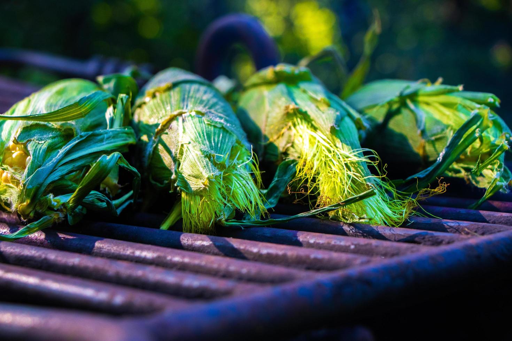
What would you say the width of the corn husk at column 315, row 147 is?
9.0 centimetres.

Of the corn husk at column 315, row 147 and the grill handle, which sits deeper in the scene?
The grill handle.

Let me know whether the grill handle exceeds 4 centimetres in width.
Yes.

